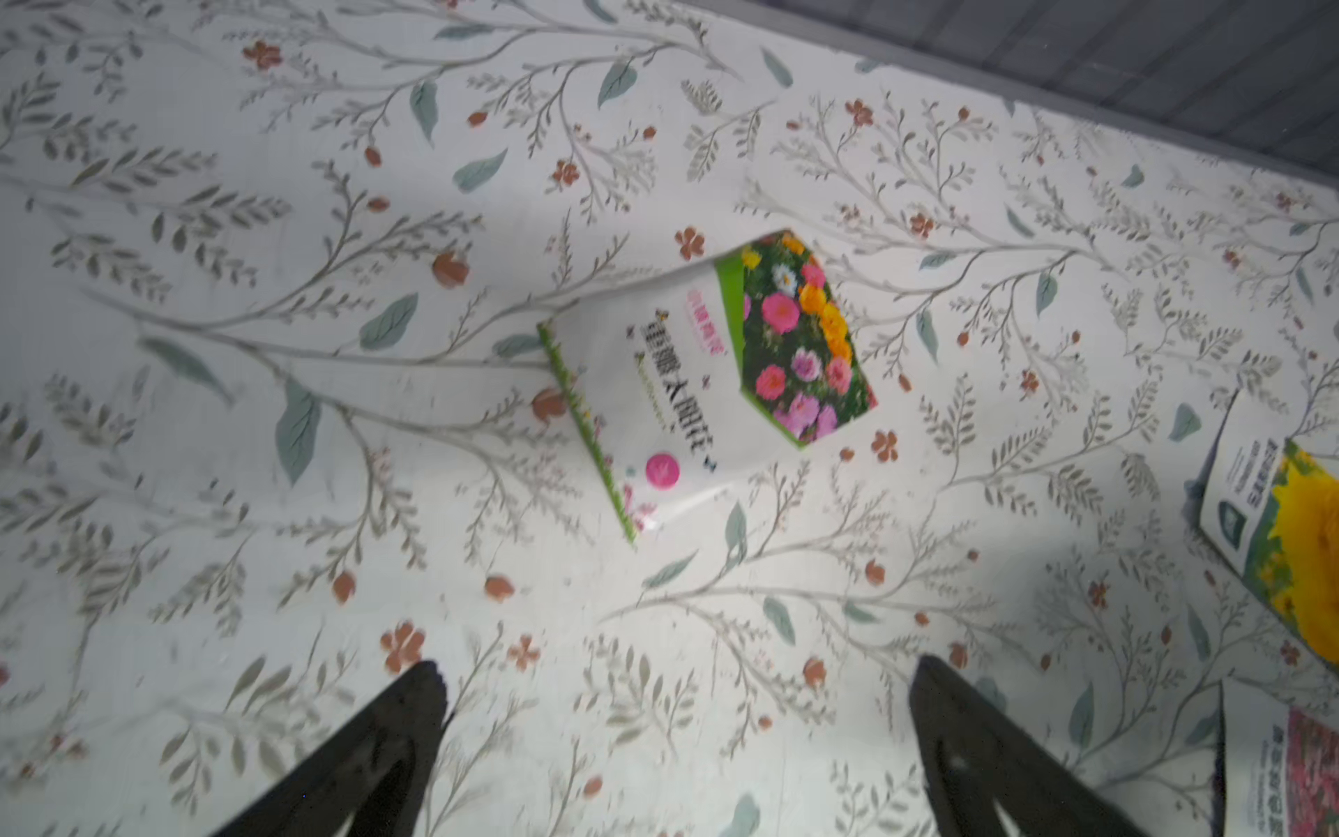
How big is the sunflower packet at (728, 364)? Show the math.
Physical span ≈ 14.8 cm
Edges: (580, 431), (842, 314)
Apparent span = √((842 − 580)² + (431 − 314)²) = 287 px
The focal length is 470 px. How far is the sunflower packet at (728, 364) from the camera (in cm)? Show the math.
Depth = focal length × physical span / apparent span = 470 × 14.8 / 287 = 24.2 cm
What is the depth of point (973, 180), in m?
0.298
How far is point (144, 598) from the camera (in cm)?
16.8
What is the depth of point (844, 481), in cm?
23.7
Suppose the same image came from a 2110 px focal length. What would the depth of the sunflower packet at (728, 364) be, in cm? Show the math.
Depth = focal length × physical span / apparent span = 2110 × 14.8 / 287 = 108.8 cm
